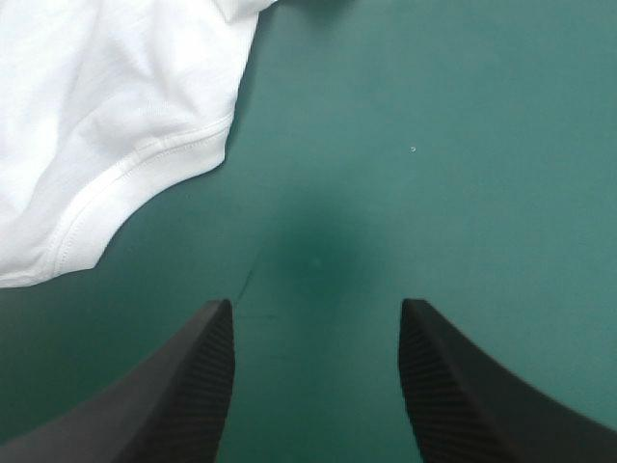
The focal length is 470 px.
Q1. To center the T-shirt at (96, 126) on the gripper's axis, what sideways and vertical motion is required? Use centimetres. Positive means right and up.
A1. (-11.1, 2.5)

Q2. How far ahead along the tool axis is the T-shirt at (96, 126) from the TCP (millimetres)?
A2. 144

